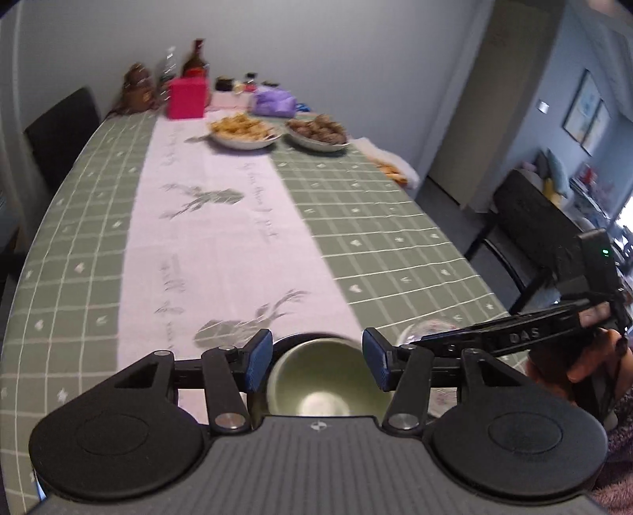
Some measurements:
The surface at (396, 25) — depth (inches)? approx. 39 in
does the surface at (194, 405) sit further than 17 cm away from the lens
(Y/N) Y
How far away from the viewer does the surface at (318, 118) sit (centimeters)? approx. 77 cm
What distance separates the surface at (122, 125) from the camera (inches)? approx. 27 in
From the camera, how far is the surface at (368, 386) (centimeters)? approx. 23 cm
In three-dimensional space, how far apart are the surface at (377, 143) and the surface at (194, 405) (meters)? approx. 1.49 m
